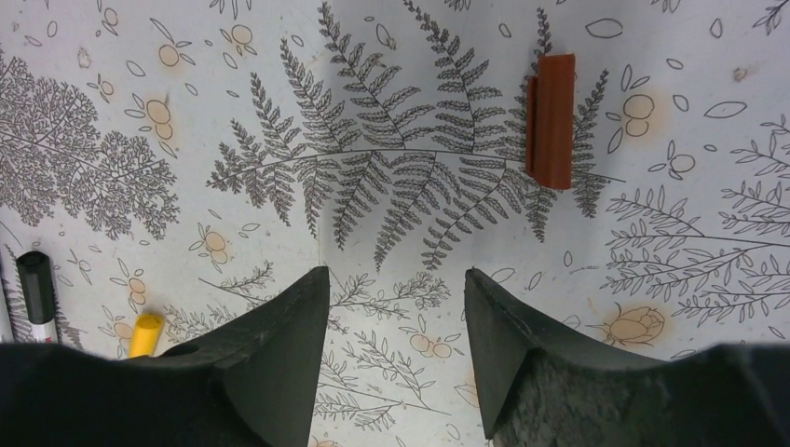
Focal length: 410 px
To slide the yellow cap at pixel (149, 323) toward the centre of the photo, which side of it should you push on, right or left? -> left
Does a rightward nudge carry the yellow cap at pixel (149, 323) toward the centre or away from the centre of the image? -> toward the centre
Holding the gripper still, which way must the pen at pixel (34, 269) be shifted, right or left as the camera sees it, to end up at the gripper? -> right
